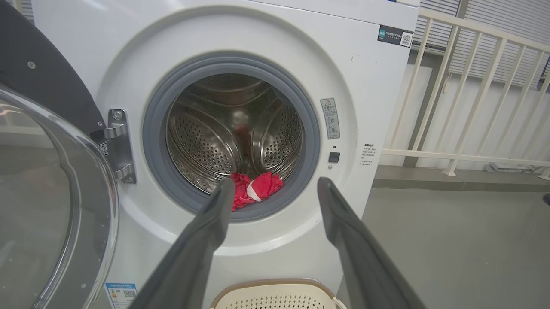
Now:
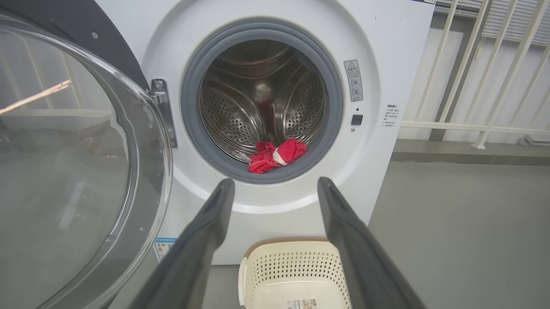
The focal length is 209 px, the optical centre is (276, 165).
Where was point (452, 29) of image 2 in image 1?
[422, 64]
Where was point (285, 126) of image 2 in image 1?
[263, 154]
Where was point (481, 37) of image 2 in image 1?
[448, 73]
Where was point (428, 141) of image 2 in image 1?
[402, 168]
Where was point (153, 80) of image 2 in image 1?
[110, 111]
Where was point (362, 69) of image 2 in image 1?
[338, 107]
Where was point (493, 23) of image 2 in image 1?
[459, 60]
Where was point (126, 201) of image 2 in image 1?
[63, 255]
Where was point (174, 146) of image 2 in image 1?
[133, 181]
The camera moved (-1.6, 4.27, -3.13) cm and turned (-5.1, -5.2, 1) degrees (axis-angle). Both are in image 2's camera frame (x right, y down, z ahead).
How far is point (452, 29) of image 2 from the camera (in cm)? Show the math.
Match in image 1: (422, 64)
Lens distortion: too large to triangulate
Depth by eye ≈ 122.3 cm
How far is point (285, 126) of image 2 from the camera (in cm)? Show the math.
Match in image 1: (263, 154)
Lens distortion: small
With the camera's turn undone = (263, 154) rotated by (5.1, 5.2, -1) degrees = (282, 135)
Disparity in y = 135 - 126 = 9 px, too small to triangulate
Depth by eye ≈ 81.3 cm
